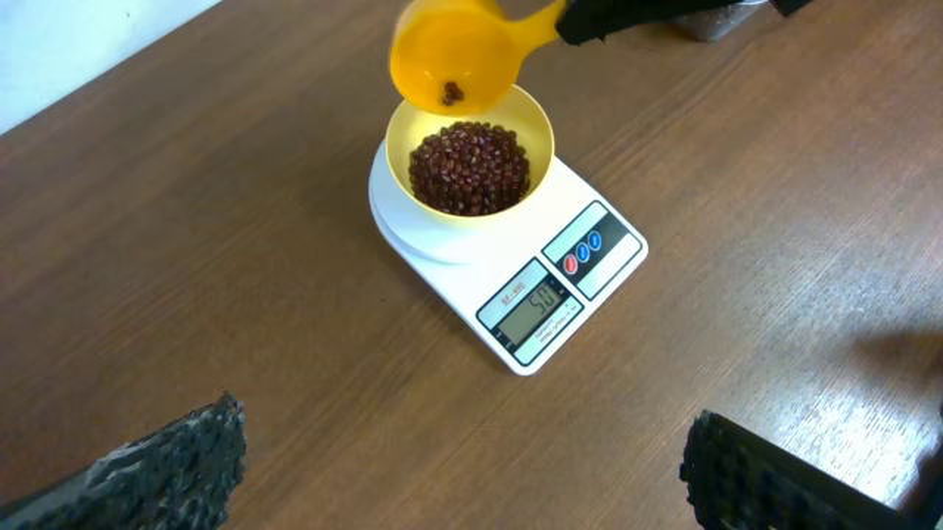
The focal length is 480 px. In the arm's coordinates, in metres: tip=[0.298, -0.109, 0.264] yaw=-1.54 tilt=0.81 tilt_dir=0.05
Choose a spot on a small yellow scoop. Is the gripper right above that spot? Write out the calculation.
Small yellow scoop: pixel (460, 50)
Where the gripper would land: (476, 441)
Error right in the image: about -0.007 m
Error up in the image: about 0.179 m
Image right, in the arm's axes = (cos(yaw), sin(yaw)) = (cos(-1.54), sin(-1.54)) = (0.031, -1.000)
Image up, in the arm's axes = (-sin(yaw), cos(yaw)) = (1.000, 0.031)
Move = error right * image right + error up * image up = -0.007 * (0.031, -1.000) + 0.179 * (1.000, 0.031) = (0.179, 0.013) m
Target = tip + move = (0.298, -0.109) + (0.179, 0.013) = (0.477, -0.096) m
Length of the move = sqrt(0.179^2 + 0.013^2) = 0.179 m
Lined up (within 0.02 m)? 0.179 >= 0.02, so no
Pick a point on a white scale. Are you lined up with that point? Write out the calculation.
White scale: pixel (525, 273)
Where the gripper would land: (476, 441)
Error right in the image: about 0.038 m
Error up in the image: about 0.124 m
Image right, in the arm's axes = (cos(yaw), sin(yaw)) = (cos(-1.54), sin(-1.54)) = (0.031, -1.000)
Image up, in the arm's axes = (-sin(yaw), cos(yaw)) = (1.000, 0.031)
Move = error right * image right + error up * image up = 0.038 * (0.031, -1.000) + 0.124 * (1.000, 0.031) = (0.125, -0.034) m
Target = tip + move = (0.298, -0.109) + (0.125, -0.034) = (0.423, -0.143) m
Length of the move = sqrt(0.125^2 + (-0.034)^2) = 0.130 m
Lined up (within 0.02 m)? 0.130 >= 0.02, so no
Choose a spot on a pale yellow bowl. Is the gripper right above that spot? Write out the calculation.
Pale yellow bowl: pixel (519, 115)
Where the gripper would land: (476, 441)
Error right in the image: about 0.032 m
Error up in the image: about 0.236 m
Image right, in the arm's axes = (cos(yaw), sin(yaw)) = (cos(-1.54), sin(-1.54)) = (0.031, -1.000)
Image up, in the arm's axes = (-sin(yaw), cos(yaw)) = (1.000, 0.031)
Move = error right * image right + error up * image up = 0.032 * (0.031, -1.000) + 0.236 * (1.000, 0.031) = (0.237, -0.025) m
Target = tip + move = (0.298, -0.109) + (0.237, -0.025) = (0.535, -0.134) m
Length of the move = sqrt(0.237^2 + (-0.025)^2) = 0.238 m
Lined up (within 0.02 m)? 0.238 >= 0.02, so no
